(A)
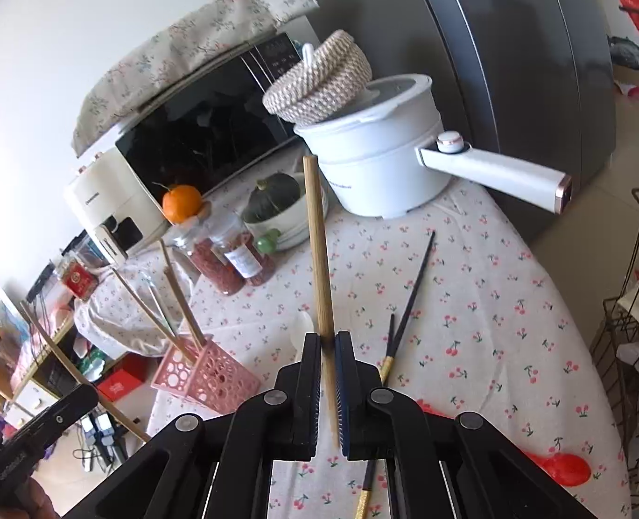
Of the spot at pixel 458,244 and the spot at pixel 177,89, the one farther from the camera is the spot at pixel 177,89.
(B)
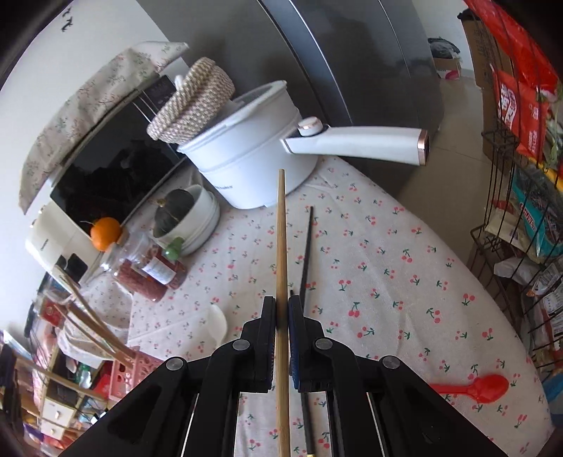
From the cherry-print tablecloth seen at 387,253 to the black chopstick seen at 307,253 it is 11 cm.
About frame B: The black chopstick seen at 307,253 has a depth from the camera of 29 cm.
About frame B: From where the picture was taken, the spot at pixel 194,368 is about 6 cm away.
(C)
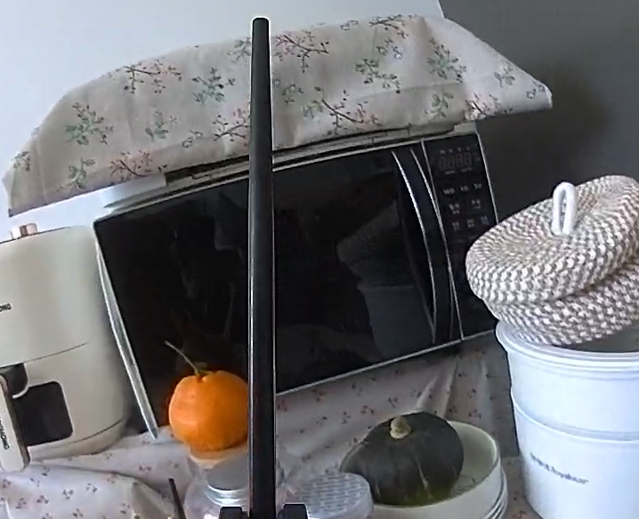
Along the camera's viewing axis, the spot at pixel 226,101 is 54 cm out.
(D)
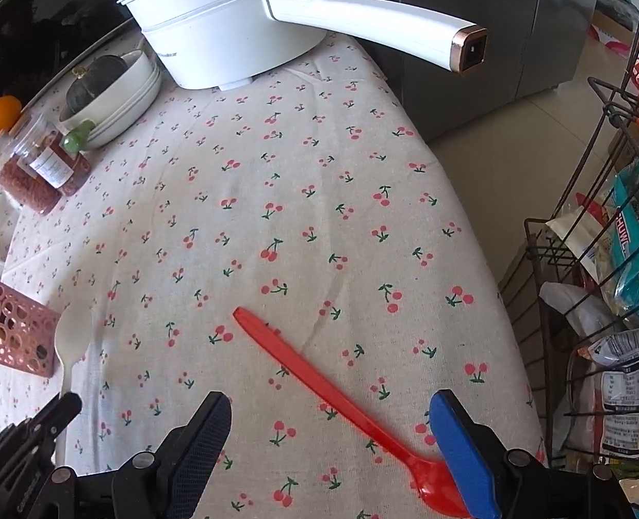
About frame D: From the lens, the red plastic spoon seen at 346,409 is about 16 cm away.
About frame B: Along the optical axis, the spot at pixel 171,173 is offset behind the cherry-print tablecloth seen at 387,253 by 29 cm.
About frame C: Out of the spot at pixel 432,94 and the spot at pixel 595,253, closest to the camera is the spot at pixel 595,253.
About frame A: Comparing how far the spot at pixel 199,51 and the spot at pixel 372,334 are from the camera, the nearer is the spot at pixel 372,334.
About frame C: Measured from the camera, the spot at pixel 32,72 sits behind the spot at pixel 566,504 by 41 cm.
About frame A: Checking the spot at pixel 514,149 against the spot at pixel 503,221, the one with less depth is the spot at pixel 503,221.
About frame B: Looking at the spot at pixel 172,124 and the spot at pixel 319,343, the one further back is the spot at pixel 172,124.
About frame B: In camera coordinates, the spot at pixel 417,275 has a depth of 20 cm.
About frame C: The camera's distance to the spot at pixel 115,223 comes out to 54 cm.
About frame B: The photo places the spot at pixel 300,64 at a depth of 33 cm.
